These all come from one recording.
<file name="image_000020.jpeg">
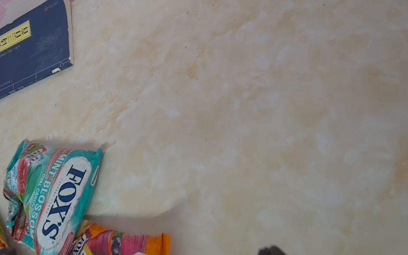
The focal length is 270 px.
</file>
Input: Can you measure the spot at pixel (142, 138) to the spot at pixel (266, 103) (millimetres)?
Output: About 141 millimetres.
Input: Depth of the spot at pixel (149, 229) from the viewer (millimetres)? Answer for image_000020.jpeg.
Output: About 288 millimetres.
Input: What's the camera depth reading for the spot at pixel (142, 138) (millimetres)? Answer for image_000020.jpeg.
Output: About 320 millimetres.
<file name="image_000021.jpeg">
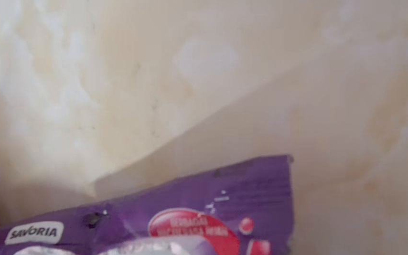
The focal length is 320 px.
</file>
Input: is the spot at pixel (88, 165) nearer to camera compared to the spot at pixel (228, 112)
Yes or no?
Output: No.
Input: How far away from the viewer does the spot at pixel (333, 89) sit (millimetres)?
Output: About 89 millimetres.
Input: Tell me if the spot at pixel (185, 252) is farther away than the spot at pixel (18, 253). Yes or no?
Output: No.
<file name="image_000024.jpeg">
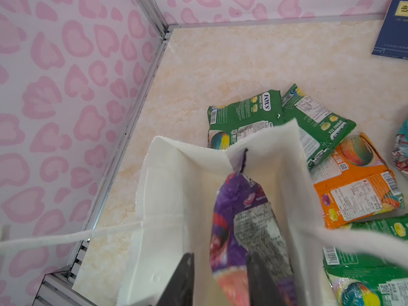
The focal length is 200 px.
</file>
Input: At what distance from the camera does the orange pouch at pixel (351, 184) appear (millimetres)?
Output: About 311 millimetres.
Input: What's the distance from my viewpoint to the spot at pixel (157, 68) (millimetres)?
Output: About 624 millimetres.
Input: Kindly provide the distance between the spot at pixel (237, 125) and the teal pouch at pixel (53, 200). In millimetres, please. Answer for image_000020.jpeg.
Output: About 215 millimetres.
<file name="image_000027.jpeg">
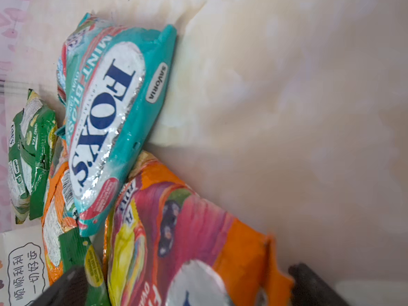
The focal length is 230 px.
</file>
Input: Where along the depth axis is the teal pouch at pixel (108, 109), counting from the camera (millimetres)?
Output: About 136 millimetres.
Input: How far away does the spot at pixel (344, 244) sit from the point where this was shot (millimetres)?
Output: About 90 millimetres.
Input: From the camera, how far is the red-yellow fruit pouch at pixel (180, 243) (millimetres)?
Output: About 101 millimetres.
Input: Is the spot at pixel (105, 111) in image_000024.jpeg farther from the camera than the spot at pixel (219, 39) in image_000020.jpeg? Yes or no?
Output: Yes.
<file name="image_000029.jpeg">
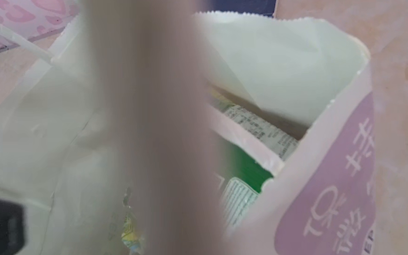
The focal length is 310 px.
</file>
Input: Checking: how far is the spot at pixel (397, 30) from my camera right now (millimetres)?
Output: About 375 millimetres.
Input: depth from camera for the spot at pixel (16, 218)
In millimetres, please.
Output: About 105 millimetres.
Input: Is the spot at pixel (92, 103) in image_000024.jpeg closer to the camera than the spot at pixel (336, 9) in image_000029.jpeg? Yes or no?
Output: No.
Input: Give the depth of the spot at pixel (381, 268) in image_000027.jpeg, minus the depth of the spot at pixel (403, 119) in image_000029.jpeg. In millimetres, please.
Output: -253 millimetres.
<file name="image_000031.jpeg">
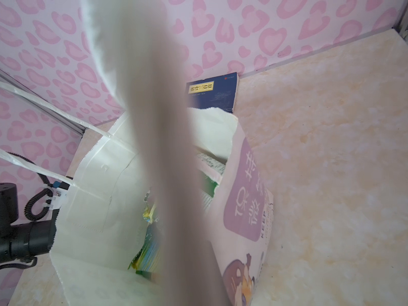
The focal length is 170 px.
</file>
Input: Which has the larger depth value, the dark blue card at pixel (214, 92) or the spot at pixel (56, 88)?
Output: The spot at pixel (56, 88).
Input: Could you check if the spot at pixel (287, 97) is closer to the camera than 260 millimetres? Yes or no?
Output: No.
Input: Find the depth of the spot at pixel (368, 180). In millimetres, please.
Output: About 306 millimetres.
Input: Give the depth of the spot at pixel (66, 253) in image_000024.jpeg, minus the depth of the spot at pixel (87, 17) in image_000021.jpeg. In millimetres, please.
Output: 430 millimetres.
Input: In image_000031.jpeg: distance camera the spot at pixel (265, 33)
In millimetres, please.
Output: About 473 millimetres.
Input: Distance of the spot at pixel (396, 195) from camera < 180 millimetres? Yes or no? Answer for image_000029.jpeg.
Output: No.
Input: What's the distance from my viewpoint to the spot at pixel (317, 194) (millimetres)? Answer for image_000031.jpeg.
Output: About 326 millimetres.
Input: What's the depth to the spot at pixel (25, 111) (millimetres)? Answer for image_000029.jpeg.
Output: About 182 millimetres.
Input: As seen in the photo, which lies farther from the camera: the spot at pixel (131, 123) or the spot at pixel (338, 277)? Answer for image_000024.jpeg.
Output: The spot at pixel (131, 123).
